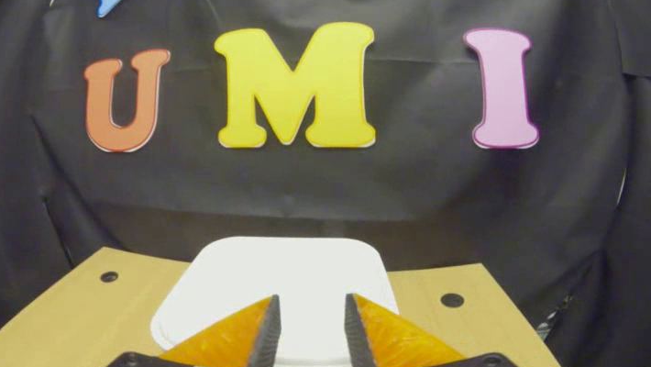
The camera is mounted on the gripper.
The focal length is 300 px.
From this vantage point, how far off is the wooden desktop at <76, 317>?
Maybe 407 millimeters.
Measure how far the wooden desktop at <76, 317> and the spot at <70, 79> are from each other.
It comes to 706 millimeters.
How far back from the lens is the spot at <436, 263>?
Roughly 660 millimeters from the viewpoint.
